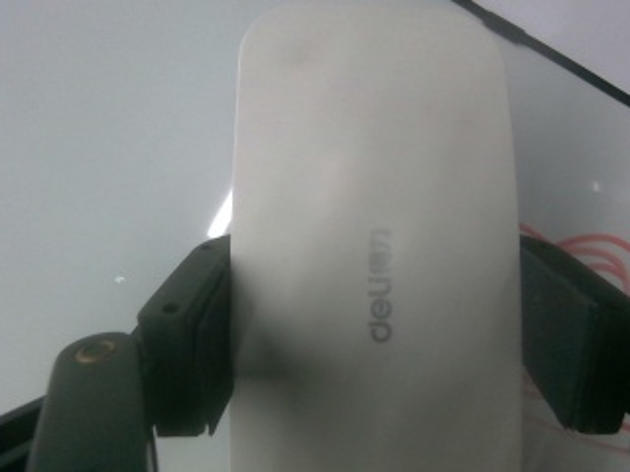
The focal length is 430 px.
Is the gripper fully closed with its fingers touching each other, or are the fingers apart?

The gripper is open, with its fingers apart on either side of an object.

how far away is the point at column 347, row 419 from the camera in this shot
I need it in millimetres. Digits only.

81

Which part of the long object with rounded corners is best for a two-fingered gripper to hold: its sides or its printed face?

Sides

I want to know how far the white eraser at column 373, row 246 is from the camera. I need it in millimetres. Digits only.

84

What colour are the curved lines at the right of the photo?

The curved lines are red.

